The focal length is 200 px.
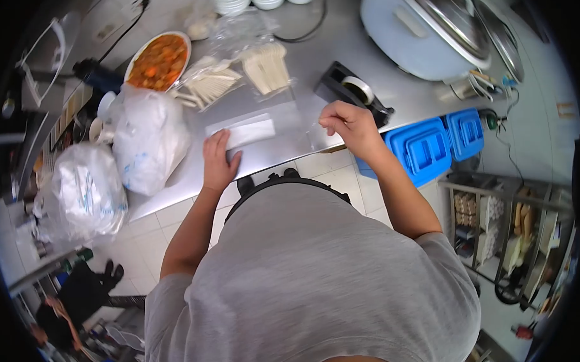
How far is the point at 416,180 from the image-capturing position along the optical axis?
78.7 centimetres

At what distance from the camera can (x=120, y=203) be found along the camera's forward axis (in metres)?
0.42

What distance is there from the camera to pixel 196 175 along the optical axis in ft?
1.79

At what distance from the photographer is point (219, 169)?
437 millimetres

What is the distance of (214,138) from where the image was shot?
438 millimetres

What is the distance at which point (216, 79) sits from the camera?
1.500ft

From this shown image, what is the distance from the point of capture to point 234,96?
18.47 inches

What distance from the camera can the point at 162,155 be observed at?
388 mm

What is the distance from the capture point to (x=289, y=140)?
3.130 ft

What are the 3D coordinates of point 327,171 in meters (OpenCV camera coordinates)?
(0.268, -0.066, 1.368)

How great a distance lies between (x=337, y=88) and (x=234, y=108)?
262mm

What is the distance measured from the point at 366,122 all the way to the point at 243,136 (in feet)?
0.96

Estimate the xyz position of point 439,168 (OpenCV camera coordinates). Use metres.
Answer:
(0.780, -0.067, 0.805)

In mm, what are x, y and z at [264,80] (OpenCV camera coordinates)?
(-67, -271, 474)

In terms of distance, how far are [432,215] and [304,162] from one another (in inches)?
40.78

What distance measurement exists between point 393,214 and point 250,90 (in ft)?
1.47

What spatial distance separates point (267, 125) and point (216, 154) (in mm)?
141

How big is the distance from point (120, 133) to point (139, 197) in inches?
8.55
